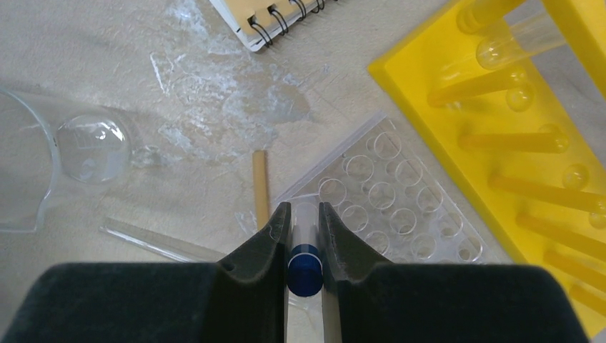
### Starting a slow downward pan at the top of the picture, which would a viewer see before the other: the test tube at 304,279 or the spiral notebook at 259,19?
The spiral notebook.

### In a top-to-bottom list of what's in the photo, would the test tube at 304,279 be placed ahead of the spiral notebook at 259,19?
No.

### Considering only the test tube at 304,279 and the spiral notebook at 259,19, is the spiral notebook at 259,19 in the foreground or the background?
The background.

### If a fog effect that thickens with distance were added to this image, which of the spiral notebook at 259,19 or the test tube at 304,279 would look more washed out?
The spiral notebook.

